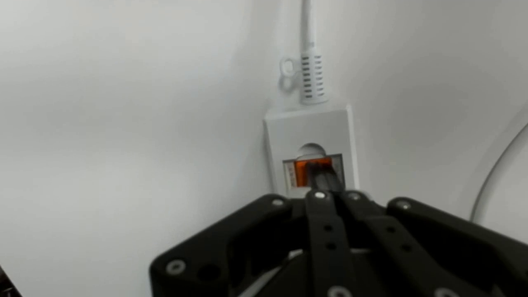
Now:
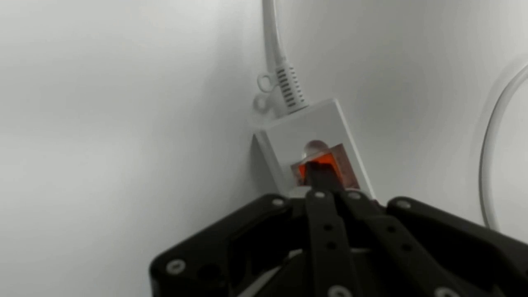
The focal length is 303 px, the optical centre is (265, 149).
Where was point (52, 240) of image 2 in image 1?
[56, 163]
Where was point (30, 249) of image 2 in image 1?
[42, 166]
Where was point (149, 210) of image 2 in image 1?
[125, 155]
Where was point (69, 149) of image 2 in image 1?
[64, 93]
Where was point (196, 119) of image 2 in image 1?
[165, 81]
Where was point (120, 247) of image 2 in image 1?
[104, 179]
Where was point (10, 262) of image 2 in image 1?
[31, 172]
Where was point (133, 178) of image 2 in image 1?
[113, 126]
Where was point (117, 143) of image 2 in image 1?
[99, 94]
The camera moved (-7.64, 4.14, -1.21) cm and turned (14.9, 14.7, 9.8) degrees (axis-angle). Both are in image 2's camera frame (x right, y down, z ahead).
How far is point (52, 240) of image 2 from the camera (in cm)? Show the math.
Same point in image 1: (56, 163)
Lens distortion: small
With the camera's turn undone = (56, 163) rotated by (-14.9, -14.7, -9.8) degrees = (-96, 318)
Parallax in x = -96 - 52 = -148 px
Pixels from centre = -96 - 265 = -361 px
Depth = (focal length · move right - pixels from centre · move ahead) / parallax = (303 · (-7.64) - (-361) · (-1.21)) / (-148) = (-2314.92 - 436.81) / (-148) = -2751.73 / (-148) = 18.6 cm
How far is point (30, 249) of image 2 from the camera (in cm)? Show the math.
Same point in image 1: (42, 166)
Lens distortion: small
With the camera's turn undone = (42, 166) rotated by (-14.9, -14.7, -9.8) degrees = (-121, 328)
Parallax in x = -121 - 30 = -151 px
Pixels from centre = -121 - 265 = -386 px
Depth = (focal length · move right - pixels from centre · move ahead) / parallax = (303 · (-7.64) - (-386) · (-1.21)) / (-151) = (-2314.92 - 467.06) / (-151) = -2781.98 / (-151) = 18.4 cm
